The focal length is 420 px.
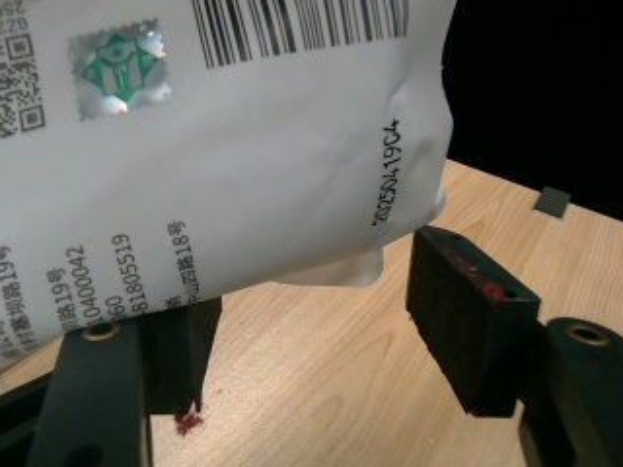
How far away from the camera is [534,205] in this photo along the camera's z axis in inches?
13.82

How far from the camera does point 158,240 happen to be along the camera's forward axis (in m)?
0.052

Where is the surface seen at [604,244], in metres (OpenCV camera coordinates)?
(0.208, 0.008, 0.319)

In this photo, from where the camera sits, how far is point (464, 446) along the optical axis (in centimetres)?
18.1

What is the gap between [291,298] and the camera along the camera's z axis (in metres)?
0.235

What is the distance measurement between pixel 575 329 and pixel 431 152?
0.118ft

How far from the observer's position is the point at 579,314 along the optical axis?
0.256 m

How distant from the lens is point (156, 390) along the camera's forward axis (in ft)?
0.205

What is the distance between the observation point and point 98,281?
0.051 metres

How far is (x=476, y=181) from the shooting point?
37.2 centimetres

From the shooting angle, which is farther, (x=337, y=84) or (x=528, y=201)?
(x=528, y=201)

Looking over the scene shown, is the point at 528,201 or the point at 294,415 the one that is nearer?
the point at 294,415

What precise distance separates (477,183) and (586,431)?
34.0 centimetres

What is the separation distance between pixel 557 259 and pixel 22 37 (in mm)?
322

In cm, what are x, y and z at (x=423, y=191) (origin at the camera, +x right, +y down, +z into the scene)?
(1.7, -0.6, 6.7)

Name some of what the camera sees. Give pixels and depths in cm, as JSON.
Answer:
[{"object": "bag", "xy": [154, 146], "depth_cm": 5.1}, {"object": "small red stain", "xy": [187, 425], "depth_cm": 16.9}]

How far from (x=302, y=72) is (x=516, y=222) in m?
0.314

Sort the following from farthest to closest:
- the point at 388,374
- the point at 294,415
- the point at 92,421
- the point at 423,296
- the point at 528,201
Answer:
the point at 528,201
the point at 388,374
the point at 294,415
the point at 423,296
the point at 92,421
